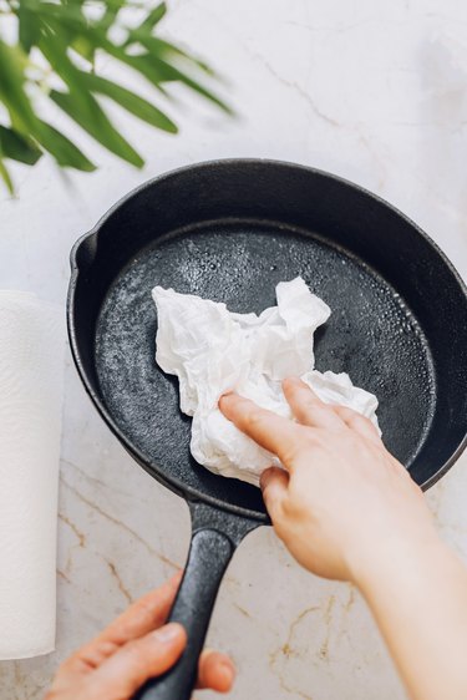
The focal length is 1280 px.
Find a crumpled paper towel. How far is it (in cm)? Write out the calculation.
Pixel: (244, 368)
Endpoints: (157, 353), (376, 400)
Size in the image = sqrt((376 - 157)^2 + (400 - 353)^2) = 224 px
Physical size: about 16.4 cm
Distance = focal length * physical size / size in the image = 1280 * 16.4 / 224 = 93.7 cm
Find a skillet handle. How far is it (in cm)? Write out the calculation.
Pixel: (198, 595)
Endpoints: (168, 698), (223, 513)
Size in the image = sqrt((223 - 168)^2 + (698 - 513)^2) = 193 px
Physical size: about 11.7 cm
Distance = focal length * physical size / size in the image = 1280 * 11.7 / 193 = 77.6 cm
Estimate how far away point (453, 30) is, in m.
1.112
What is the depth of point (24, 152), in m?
0.732
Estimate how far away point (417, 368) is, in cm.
100.3
